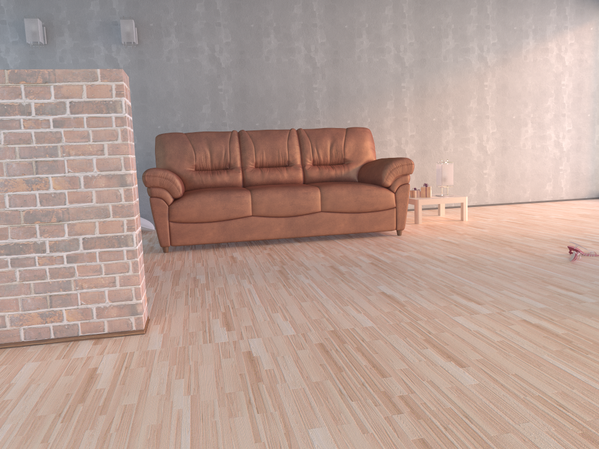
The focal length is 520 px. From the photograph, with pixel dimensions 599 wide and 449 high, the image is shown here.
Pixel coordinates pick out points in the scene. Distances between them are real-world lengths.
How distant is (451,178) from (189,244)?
2753mm

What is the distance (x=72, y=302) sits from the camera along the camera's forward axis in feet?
6.75

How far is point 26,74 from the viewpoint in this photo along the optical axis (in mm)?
1927

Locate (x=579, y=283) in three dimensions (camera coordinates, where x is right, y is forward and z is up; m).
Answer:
(1.43, 2.64, -0.30)

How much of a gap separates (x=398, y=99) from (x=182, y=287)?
4.05 m

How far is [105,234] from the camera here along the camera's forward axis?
80.7 inches

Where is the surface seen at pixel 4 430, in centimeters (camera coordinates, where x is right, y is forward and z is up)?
(-79, 139, -55)

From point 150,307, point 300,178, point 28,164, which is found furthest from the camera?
point 300,178

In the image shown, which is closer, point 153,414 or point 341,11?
point 153,414

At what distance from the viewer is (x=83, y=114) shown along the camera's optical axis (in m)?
1.98

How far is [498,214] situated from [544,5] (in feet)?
9.03

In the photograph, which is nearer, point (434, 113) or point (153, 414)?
point (153, 414)

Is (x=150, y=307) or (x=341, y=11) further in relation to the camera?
(x=341, y=11)

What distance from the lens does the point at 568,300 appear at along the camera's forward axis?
7.70ft

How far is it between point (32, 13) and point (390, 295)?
4.74 metres

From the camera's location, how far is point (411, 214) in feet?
19.1

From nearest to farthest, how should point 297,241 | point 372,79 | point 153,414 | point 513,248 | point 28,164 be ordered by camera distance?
point 153,414, point 28,164, point 513,248, point 297,241, point 372,79

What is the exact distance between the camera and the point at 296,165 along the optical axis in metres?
4.77

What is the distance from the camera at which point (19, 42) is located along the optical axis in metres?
5.16

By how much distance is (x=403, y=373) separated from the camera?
1.64m

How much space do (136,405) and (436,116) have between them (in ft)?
17.7

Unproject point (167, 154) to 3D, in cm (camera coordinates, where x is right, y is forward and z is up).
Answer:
(-117, 460, 62)

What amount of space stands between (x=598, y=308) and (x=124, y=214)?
2.01 m
